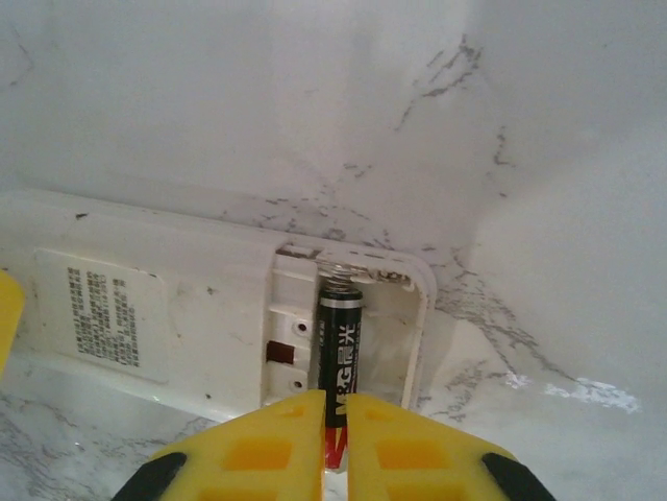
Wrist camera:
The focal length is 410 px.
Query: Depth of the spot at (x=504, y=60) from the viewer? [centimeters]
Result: The spot at (x=504, y=60) sits about 8.0 centimeters away.
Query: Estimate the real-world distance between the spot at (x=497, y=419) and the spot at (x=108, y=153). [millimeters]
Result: Just about 126 millimeters.
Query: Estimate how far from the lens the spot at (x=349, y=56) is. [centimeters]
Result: About 8.9 centimeters.
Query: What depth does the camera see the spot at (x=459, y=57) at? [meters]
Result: The camera is 0.082 meters from the spot at (x=459, y=57).
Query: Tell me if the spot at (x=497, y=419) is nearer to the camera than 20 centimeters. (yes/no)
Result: yes
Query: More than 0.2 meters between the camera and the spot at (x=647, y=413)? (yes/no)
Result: no
